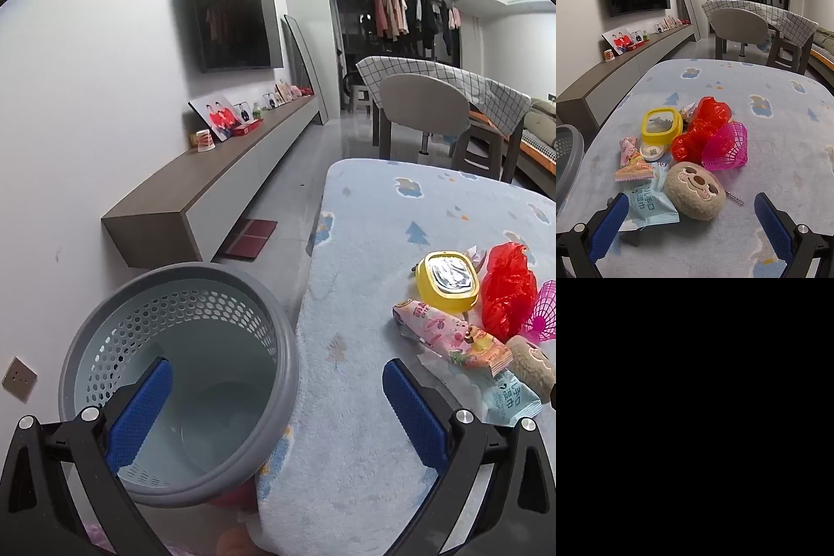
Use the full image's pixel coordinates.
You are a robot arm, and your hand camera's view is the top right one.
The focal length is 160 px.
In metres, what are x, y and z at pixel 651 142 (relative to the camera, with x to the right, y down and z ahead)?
(-0.069, 0.005, 0.244)

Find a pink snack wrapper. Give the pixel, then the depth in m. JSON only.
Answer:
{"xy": [632, 164], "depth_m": 0.168}

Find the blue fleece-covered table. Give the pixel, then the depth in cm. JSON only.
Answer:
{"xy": [780, 159], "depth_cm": 23.3}

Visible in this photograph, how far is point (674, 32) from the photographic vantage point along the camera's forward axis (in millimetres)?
1537

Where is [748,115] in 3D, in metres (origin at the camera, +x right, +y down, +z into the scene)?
(0.110, -0.051, 0.310)

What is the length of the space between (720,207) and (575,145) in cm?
28.6

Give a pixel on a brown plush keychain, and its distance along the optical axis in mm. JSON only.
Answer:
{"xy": [695, 191], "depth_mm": 151}

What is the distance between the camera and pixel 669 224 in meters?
0.171

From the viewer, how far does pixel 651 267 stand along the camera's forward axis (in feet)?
0.435

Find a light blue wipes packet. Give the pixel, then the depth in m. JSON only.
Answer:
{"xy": [650, 205], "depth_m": 0.146}

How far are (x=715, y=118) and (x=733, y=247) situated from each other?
172 mm

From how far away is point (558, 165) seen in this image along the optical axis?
0.344 meters

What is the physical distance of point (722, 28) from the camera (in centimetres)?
79.6

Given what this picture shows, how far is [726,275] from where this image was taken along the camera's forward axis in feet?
0.410

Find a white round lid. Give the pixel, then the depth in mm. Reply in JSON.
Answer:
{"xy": [653, 151], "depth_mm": 252}

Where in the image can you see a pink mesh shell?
(726, 147)

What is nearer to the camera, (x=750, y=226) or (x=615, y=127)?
(x=750, y=226)

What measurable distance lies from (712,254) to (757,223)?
0.228ft

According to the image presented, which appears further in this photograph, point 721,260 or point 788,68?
point 788,68

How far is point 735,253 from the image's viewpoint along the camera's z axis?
143 millimetres

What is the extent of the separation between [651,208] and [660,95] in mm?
291

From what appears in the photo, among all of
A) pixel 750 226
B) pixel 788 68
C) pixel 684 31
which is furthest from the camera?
pixel 684 31
